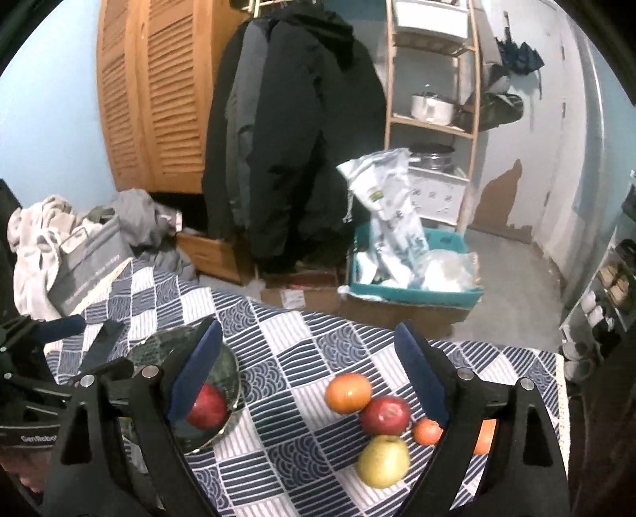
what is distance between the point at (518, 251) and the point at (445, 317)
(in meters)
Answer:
1.292 m
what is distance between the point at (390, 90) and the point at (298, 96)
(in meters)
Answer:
0.308 m
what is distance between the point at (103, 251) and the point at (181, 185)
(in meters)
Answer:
0.402 m
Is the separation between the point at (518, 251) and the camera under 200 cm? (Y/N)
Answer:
Y
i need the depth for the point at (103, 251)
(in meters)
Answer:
0.520 m
